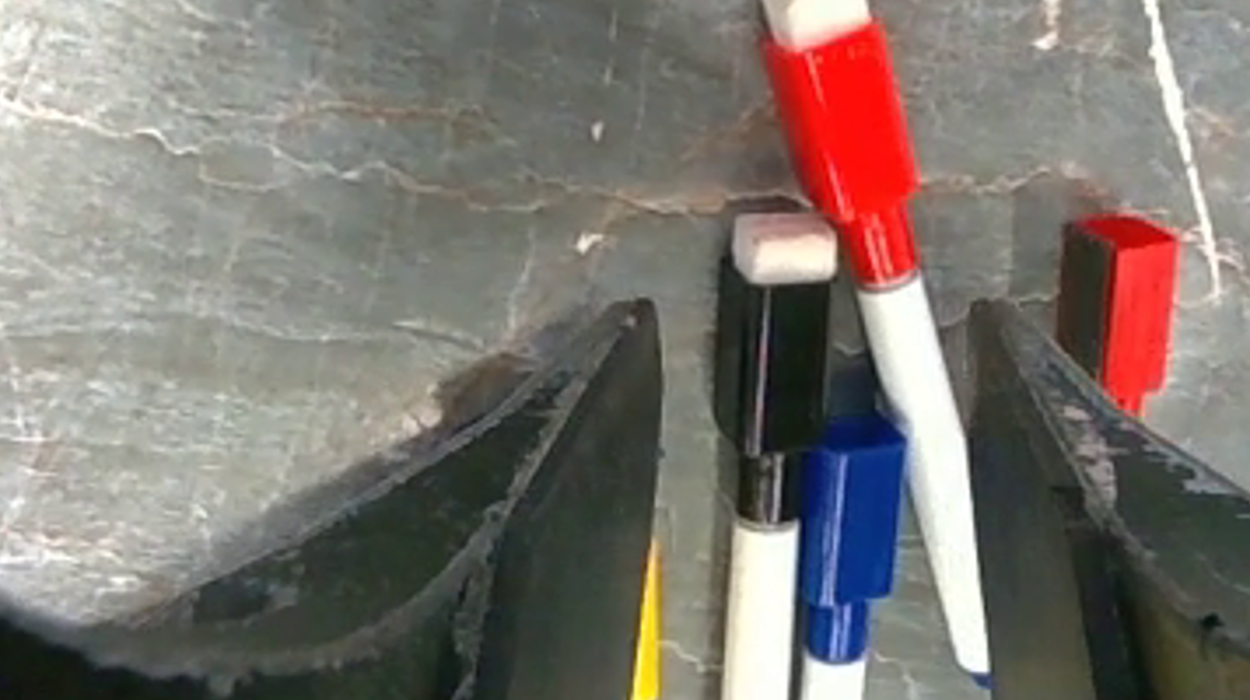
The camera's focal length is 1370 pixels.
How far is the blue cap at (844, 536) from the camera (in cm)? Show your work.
Actual size ~ 1.3 cm
Opposite edges: (804, 535), (898, 538)
Size in the image = sqrt((898 - 804)**2 + (538 - 535)**2) = 94 px
Distance from the camera = focal length * actual size / size in the image = 1370 * 1.3 / 94 = 18.9 cm
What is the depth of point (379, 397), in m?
0.17
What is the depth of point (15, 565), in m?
0.15
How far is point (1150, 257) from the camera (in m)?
0.19
